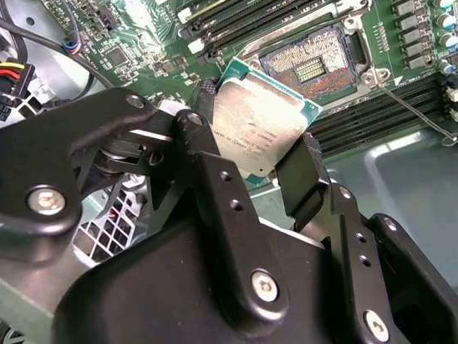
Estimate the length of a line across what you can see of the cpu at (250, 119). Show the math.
Physical span ≈ 4.4 cm
Opposite edges: (214, 96), (291, 145)
Apparent span = √((291 - 214)² + (145 - 96)²) = 91 px
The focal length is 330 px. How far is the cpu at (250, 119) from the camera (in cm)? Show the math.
Depth = focal length × physical span / apparent span = 330 × 4.4 / 91 = 16.0 cm
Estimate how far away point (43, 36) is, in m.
0.239
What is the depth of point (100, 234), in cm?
27.7
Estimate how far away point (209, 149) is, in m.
0.106
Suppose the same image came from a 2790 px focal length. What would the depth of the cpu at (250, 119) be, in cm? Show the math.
Depth = focal length × physical span / apparent span = 2790 × 4.4 / 91 = 134.9 cm
